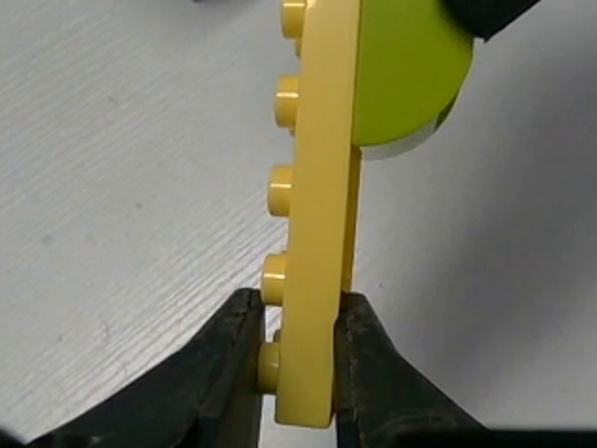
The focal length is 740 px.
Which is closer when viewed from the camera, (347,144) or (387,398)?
(387,398)

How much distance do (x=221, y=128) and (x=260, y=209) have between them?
0.142 ft

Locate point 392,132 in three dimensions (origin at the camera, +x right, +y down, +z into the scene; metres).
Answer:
(0.016, -0.015, 0.124)

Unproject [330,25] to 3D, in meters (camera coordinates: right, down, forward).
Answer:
(0.005, -0.033, 0.125)

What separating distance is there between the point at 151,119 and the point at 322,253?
0.231m

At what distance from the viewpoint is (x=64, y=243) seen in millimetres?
320

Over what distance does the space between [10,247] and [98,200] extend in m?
0.042

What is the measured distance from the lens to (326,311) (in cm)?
12.6

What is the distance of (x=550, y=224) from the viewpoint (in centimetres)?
32.1

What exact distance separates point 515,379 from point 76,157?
0.697 ft

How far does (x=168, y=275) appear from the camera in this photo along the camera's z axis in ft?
1.035

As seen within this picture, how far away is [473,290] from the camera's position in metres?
0.312

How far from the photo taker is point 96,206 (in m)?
0.326

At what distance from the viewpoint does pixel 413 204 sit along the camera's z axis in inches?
12.77

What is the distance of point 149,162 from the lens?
332 millimetres

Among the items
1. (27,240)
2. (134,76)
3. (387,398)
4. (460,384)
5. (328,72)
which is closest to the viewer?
(387,398)

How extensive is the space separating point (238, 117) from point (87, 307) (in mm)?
107

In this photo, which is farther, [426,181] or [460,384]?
[426,181]

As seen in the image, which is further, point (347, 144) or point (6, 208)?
point (6, 208)

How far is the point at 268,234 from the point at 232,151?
4.2 centimetres

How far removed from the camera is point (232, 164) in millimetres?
331

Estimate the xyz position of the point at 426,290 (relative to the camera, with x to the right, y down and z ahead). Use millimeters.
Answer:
(54, 28, 312)

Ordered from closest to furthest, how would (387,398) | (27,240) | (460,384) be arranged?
(387,398), (460,384), (27,240)
